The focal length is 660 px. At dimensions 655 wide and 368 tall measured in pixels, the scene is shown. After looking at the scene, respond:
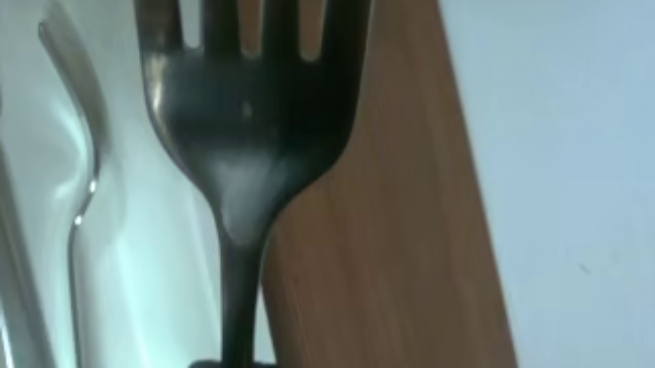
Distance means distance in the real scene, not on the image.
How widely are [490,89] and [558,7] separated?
5.8 centimetres

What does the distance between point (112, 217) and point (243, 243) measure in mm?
174

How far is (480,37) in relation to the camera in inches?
14.36

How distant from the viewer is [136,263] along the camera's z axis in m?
0.246

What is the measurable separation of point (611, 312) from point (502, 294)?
62 mm

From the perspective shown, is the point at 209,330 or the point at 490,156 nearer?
the point at 209,330

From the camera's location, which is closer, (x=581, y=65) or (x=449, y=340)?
(x=581, y=65)

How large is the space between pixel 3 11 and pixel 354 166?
7.06 inches

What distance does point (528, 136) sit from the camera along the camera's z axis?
14.22 inches

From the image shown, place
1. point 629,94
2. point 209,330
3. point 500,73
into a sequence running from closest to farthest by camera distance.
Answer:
point 209,330
point 629,94
point 500,73

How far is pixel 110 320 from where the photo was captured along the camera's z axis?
242 millimetres

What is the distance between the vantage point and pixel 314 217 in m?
0.314

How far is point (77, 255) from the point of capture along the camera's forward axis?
0.769 feet

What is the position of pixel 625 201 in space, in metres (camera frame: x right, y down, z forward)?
(0.139, 0.008, 0.335)

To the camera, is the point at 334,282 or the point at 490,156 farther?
the point at 490,156

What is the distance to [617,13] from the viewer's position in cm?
31.1

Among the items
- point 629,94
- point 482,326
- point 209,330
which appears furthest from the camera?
point 482,326

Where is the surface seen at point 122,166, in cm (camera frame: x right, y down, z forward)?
(-7.9, -0.7, 24.3)

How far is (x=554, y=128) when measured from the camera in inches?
13.78

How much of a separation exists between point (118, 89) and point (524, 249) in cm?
24.6

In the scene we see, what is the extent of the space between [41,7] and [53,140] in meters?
0.050

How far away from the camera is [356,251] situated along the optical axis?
0.330m

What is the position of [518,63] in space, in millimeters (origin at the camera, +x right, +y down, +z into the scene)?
(97, -62, 353)
